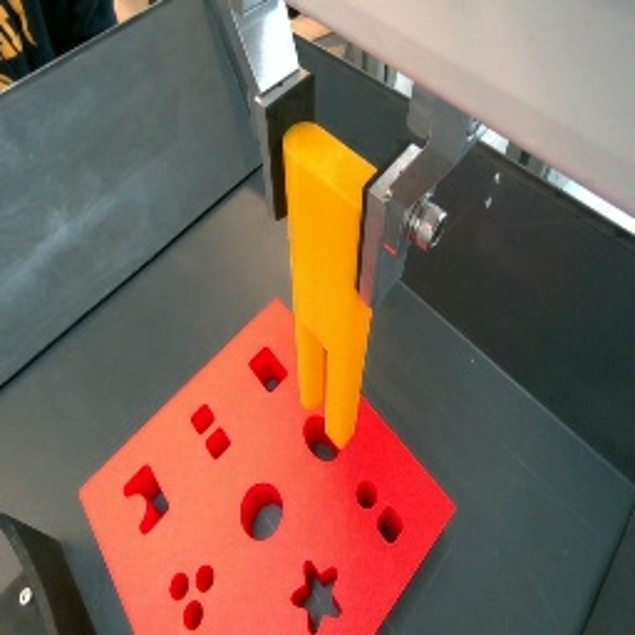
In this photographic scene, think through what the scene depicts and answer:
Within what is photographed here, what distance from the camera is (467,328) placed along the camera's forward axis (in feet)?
1.40

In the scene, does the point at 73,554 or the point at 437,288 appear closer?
the point at 73,554

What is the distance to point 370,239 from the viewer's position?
0.383 feet

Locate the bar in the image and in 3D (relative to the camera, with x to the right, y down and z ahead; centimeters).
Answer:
[323, 323], at (0.6, 0.2, 17.0)

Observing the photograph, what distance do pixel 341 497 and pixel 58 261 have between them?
399 mm

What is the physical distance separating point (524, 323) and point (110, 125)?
51.7 centimetres

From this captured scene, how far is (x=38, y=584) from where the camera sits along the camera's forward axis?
0.30 m

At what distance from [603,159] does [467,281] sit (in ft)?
1.17

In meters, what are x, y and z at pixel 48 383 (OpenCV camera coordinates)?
(-0.303, 0.057, 0.444)

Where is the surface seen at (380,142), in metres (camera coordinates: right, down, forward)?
(0.076, -0.142, 0.418)

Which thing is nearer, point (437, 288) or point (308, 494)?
point (308, 494)

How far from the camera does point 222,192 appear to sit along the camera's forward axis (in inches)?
22.01

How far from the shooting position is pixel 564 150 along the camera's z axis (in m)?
0.06

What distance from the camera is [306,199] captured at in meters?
0.14

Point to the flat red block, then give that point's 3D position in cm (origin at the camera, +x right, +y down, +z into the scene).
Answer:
[249,460], at (-5.3, 9.4, 33.8)

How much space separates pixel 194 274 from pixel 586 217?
16.40 inches

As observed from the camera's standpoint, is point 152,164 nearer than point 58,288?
No

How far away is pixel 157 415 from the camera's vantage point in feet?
1.19

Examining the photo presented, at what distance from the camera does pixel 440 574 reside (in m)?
0.33
